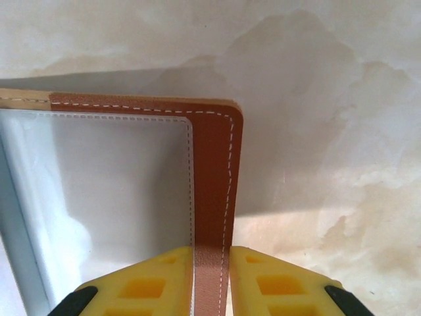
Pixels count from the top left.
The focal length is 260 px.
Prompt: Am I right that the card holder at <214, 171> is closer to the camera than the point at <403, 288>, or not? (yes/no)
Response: yes

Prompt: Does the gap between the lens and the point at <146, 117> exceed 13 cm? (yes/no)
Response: no

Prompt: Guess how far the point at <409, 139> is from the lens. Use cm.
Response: 10.2 cm, roughly.

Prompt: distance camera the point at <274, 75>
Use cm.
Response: 8.7 cm or so.

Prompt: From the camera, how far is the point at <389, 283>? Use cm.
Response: Approximately 13.4 cm.

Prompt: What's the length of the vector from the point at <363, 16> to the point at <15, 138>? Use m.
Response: Looks like 0.121 m.

